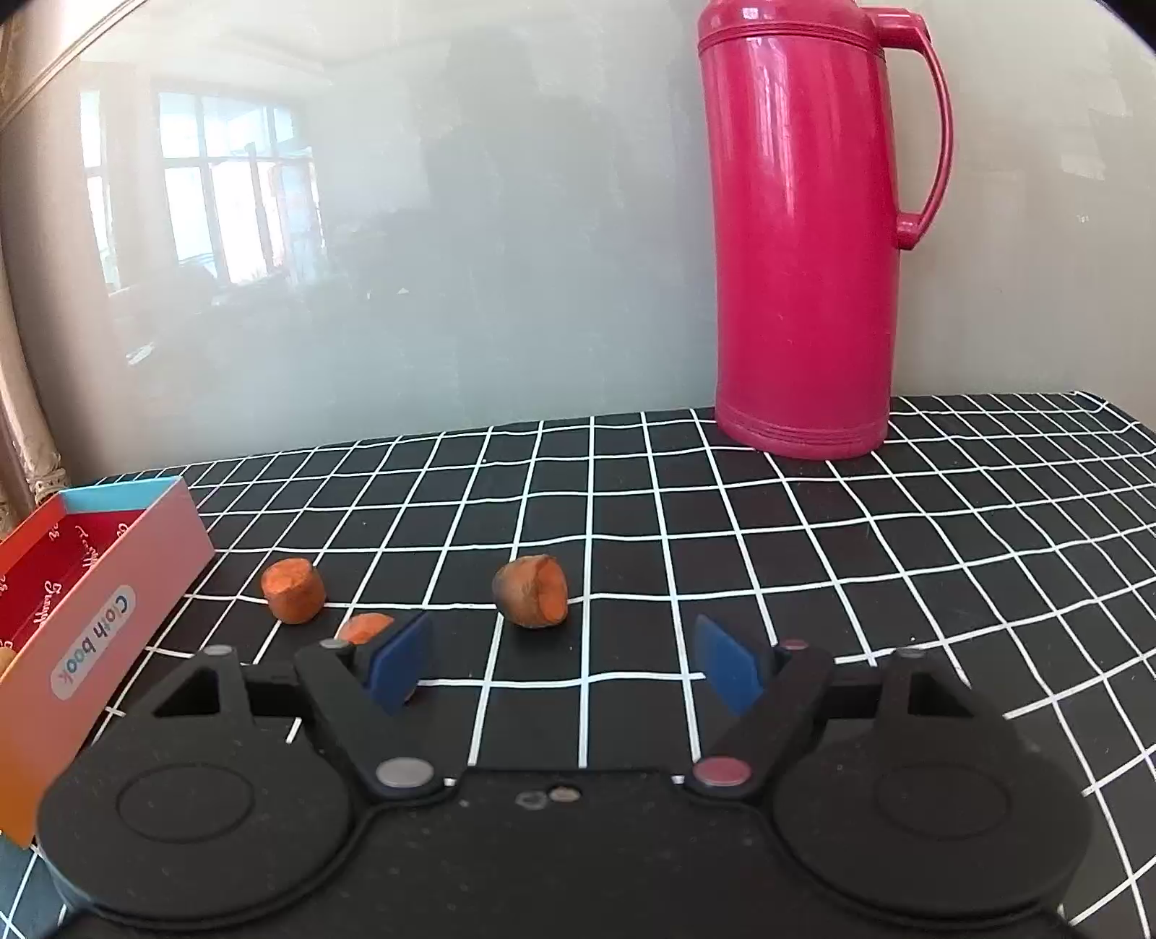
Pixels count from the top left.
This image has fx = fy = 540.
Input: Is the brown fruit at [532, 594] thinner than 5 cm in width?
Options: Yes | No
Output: Yes
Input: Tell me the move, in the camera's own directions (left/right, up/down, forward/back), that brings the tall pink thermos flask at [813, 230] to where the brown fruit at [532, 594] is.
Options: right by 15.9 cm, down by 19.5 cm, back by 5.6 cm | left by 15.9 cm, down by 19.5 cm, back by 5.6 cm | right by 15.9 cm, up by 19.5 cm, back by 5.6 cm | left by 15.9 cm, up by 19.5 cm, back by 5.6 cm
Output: left by 15.9 cm, down by 19.5 cm, back by 5.6 cm
